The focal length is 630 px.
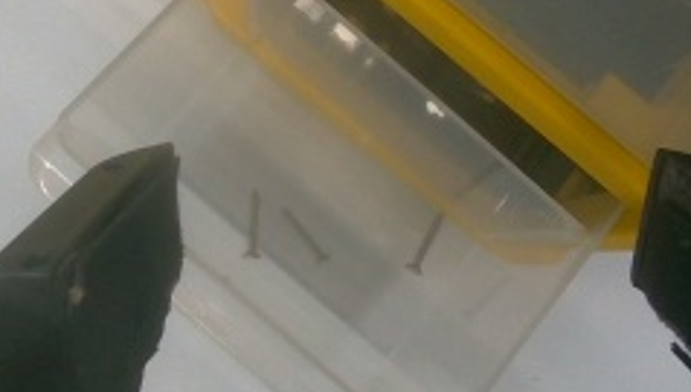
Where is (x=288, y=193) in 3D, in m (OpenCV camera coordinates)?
(-0.014, -0.001, 0.161)

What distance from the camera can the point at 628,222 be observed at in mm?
156

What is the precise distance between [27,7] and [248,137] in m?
0.148

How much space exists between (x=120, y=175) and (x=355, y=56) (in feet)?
0.297

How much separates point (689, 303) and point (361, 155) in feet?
0.305

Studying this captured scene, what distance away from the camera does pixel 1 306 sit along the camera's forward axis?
0.065 m

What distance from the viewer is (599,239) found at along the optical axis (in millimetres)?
160

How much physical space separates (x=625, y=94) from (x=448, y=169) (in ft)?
0.162

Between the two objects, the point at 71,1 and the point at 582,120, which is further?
the point at 71,1

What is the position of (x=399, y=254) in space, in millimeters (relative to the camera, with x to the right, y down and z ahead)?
(14, 15, 163)

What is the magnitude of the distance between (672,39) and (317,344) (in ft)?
0.327

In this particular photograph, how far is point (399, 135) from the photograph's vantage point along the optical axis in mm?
164

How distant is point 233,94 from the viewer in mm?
158

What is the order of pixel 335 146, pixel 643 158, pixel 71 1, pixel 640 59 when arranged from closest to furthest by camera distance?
1. pixel 640 59
2. pixel 643 158
3. pixel 335 146
4. pixel 71 1

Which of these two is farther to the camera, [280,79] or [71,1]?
[71,1]

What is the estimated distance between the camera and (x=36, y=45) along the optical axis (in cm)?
24.6

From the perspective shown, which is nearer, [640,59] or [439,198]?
[640,59]

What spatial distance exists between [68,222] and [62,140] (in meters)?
0.078

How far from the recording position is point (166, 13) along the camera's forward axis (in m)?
0.151

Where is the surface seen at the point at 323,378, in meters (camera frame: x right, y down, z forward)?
(-0.005, 0.042, 0.147)

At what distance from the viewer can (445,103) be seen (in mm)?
165

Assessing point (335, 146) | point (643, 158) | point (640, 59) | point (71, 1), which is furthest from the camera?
point (71, 1)

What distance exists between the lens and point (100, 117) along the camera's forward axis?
14.6 cm
